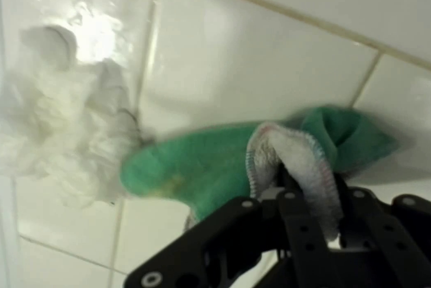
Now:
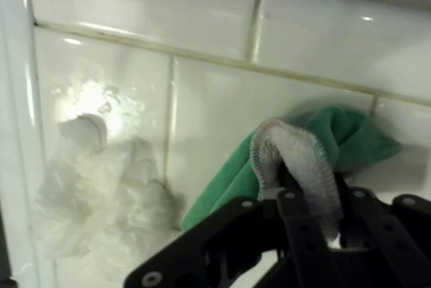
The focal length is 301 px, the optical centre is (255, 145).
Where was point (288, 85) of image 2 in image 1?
[284, 24]
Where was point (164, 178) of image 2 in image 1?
[135, 110]
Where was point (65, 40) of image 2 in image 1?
out of view
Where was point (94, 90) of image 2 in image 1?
out of view
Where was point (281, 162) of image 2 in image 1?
moved
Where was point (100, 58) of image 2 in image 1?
out of view
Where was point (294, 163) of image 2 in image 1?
moved
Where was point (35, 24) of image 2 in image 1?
out of view
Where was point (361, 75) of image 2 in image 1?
[369, 25]
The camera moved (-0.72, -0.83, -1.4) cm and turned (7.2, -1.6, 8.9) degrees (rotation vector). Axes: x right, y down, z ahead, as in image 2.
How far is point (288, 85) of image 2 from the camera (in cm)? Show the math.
Match in image 1: (284, 24)
Lens distortion: small
Without the rotation = (284, 24) rotated by (-7.2, 1.6, -8.9) degrees = (276, 62)
Parallax in y = 62 − 85 = -23 px
Pixels from centre = 62 − 145 = -83 px
Depth = (focal length × move down − pixels from centre × move ahead) / parallax = (301 × (-0.83) − (-83) × (-1.4)) / (-23) = (-249.83 − 116.2) / (-23) = -366.03 / (-23) = 15.9 cm
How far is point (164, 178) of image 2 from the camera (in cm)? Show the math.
Match in image 1: (135, 110)
Lens distortion: small
Without the rotation = (135, 110) rotated by (-7.2, 1.6, -8.9) degrees = (144, 166)
Parallax in x = 144 − 164 = -20 px
Pixels from centre = 144 − 255 = -111 px
Depth = (focal length × move right − pixels from centre × move ahead) / parallax = (301 × (-0.72) − (-111) × (-1.4)) / (-20) = (-216.72 − 155.4) / (-20) = -372.12 / (-20) = 18.6 cm
